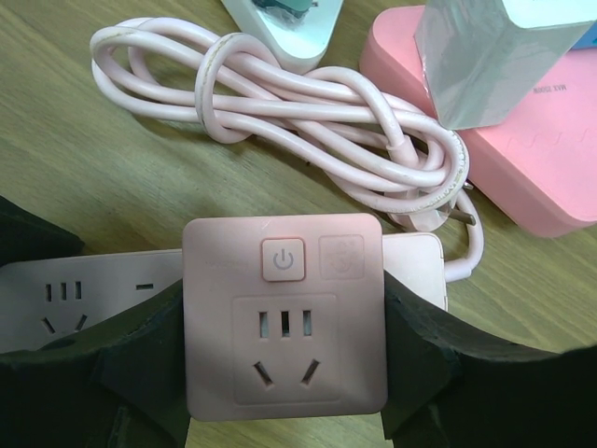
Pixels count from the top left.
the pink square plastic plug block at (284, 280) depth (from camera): 0.102 meters
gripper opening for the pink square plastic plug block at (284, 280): 0.055 meters
